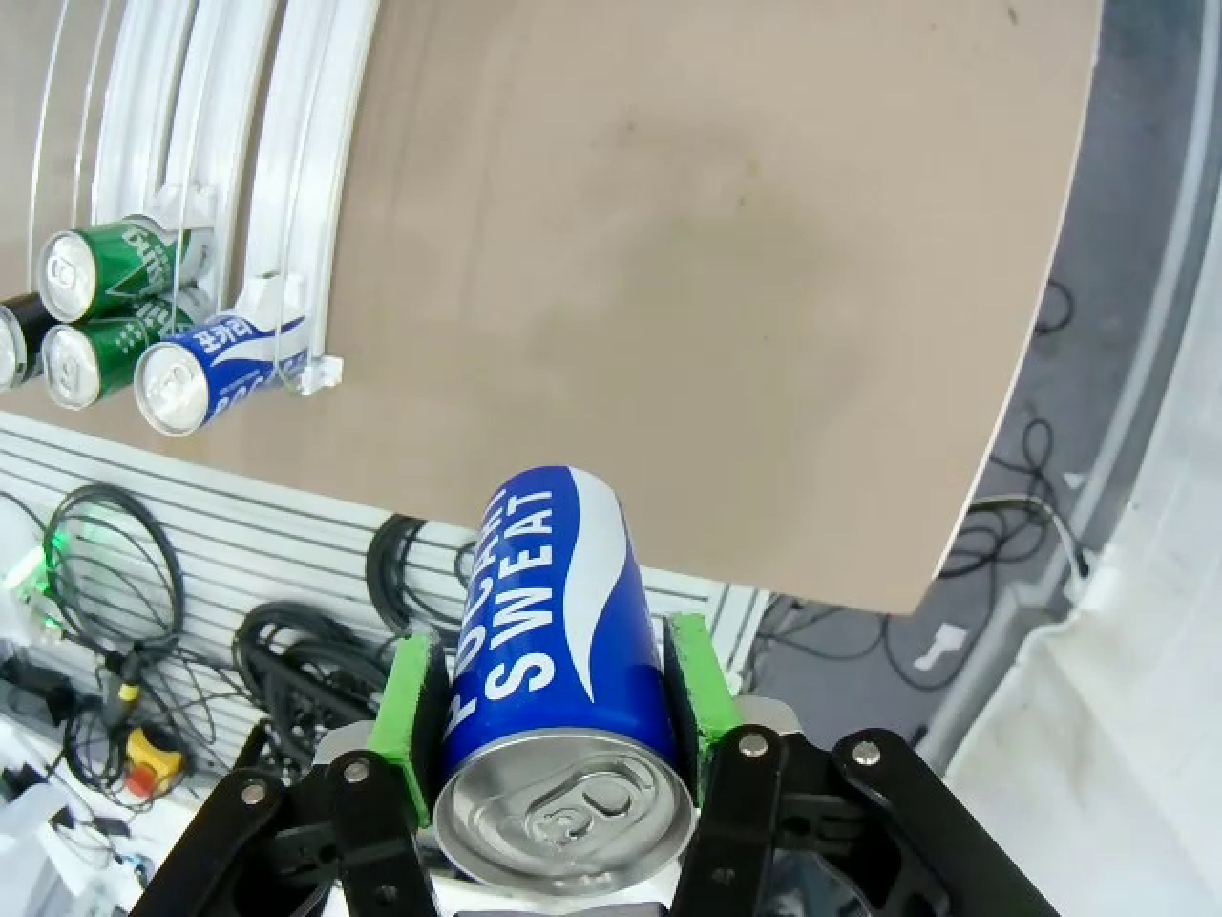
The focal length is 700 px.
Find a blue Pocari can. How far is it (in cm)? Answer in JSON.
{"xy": [566, 801], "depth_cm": 11.1}
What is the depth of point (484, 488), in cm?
48.8
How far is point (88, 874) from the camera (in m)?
0.87
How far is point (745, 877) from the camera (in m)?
0.07
